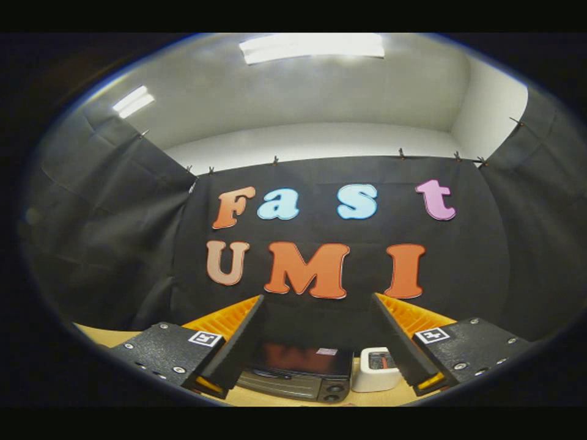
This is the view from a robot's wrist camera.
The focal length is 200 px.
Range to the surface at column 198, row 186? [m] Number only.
1.69

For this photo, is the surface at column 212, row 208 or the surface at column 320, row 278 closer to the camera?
surface at column 320, row 278

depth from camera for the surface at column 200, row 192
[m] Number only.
1.65

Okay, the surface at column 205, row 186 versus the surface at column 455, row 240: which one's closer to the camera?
surface at column 455, row 240

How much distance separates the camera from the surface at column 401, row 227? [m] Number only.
0.95

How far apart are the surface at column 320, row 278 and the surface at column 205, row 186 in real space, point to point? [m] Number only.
1.35

